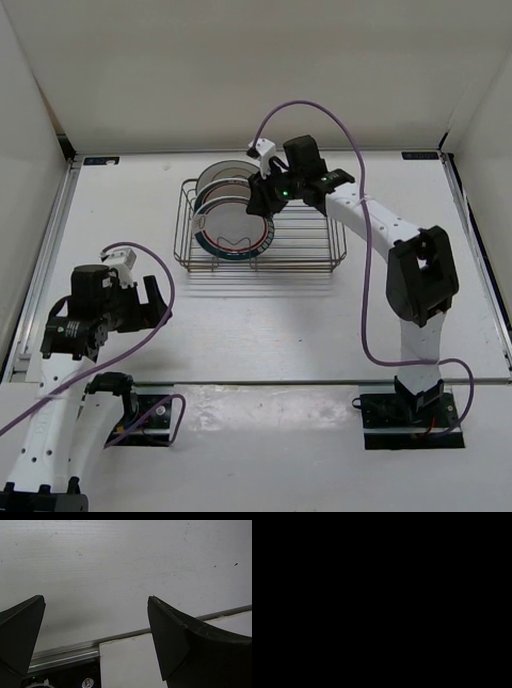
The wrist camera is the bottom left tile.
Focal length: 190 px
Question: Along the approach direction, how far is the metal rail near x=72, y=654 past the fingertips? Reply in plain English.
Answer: The axial distance from the jaws to the metal rail near x=72, y=654 is 0.9 cm.

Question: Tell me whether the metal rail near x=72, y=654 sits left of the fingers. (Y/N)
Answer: Y

